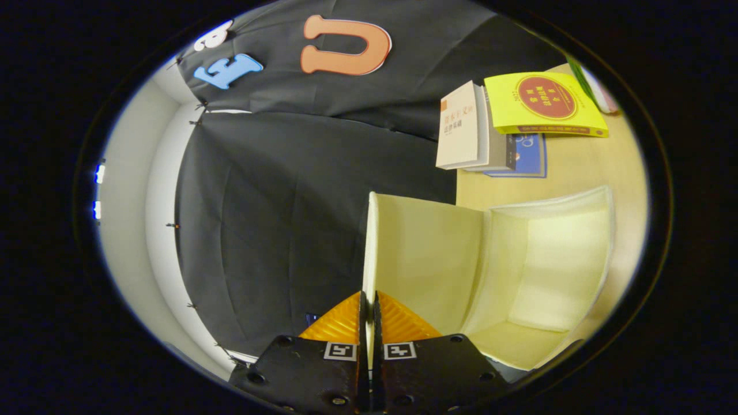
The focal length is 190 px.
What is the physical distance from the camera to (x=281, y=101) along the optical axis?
0.667 m

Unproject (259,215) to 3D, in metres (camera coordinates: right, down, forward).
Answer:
(-0.539, 0.020, 0.757)

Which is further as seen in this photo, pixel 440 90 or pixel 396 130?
pixel 396 130

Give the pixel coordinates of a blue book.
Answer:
[530, 155]

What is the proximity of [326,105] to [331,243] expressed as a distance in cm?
74.1

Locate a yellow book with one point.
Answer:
(542, 104)

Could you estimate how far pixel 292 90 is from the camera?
1.921 ft

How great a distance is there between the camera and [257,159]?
2.462 ft

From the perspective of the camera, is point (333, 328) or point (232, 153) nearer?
point (333, 328)

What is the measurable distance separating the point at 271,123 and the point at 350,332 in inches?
41.02

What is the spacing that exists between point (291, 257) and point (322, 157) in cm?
54.8

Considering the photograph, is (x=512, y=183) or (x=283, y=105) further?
(x=283, y=105)

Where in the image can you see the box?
[548, 271]

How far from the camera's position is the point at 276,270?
30.24 inches

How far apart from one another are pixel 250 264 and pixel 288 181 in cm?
51.6

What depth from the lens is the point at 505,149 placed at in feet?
0.983

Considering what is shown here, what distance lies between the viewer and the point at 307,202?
801 millimetres

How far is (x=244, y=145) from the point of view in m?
0.733

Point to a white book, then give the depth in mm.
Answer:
(461, 124), 389 mm

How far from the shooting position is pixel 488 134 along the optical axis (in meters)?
0.314

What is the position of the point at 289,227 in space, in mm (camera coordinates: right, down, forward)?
(-387, 80, 787)

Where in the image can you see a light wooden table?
[582,167]
